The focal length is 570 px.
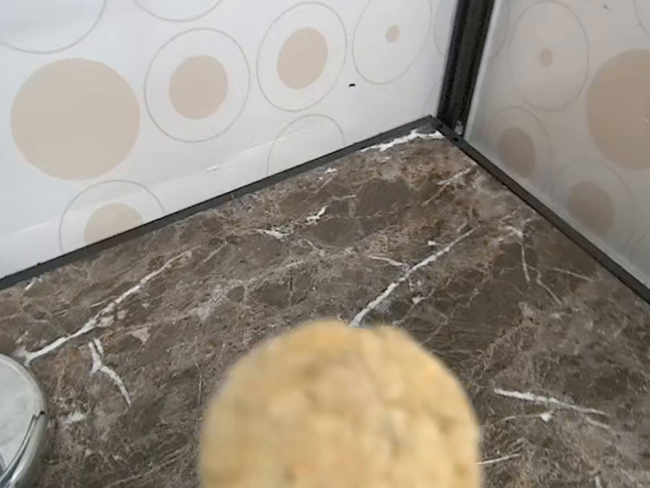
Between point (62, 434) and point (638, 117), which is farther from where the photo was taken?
point (638, 117)

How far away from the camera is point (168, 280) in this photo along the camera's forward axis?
512 mm

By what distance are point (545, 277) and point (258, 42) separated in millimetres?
337

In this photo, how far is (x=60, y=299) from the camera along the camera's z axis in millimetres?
496

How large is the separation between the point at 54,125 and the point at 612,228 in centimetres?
55.0

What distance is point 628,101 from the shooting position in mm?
547

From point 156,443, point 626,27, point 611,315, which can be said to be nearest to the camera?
point 156,443

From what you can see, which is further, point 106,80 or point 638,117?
point 638,117

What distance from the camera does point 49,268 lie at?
0.523 m

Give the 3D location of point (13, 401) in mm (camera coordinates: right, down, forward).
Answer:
(-220, 105, 404)

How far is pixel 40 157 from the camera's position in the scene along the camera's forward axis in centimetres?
50.7

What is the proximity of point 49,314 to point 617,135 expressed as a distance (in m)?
0.549

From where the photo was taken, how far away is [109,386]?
43.8 cm

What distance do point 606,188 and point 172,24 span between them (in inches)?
17.66

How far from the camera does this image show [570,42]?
583 mm

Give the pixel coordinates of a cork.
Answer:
(336, 474)

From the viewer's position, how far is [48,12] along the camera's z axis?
1.475 feet

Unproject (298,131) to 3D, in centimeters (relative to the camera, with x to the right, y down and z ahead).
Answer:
(-2.9, -11.3, 64.2)
